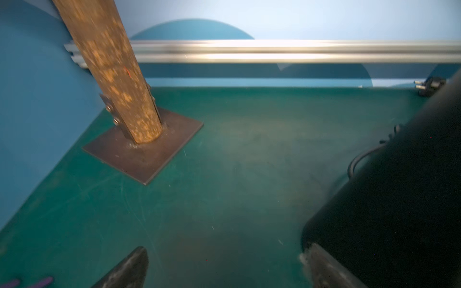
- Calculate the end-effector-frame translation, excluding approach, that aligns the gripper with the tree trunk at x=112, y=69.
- Needs 129 millimeters left and 79 millimeters up to point at the tree trunk at x=112, y=69.
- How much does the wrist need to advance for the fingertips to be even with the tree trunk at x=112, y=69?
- About 132 millimeters, forward only.
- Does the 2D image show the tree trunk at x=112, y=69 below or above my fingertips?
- In the 2D image, the tree trunk at x=112, y=69 is above the fingertips.
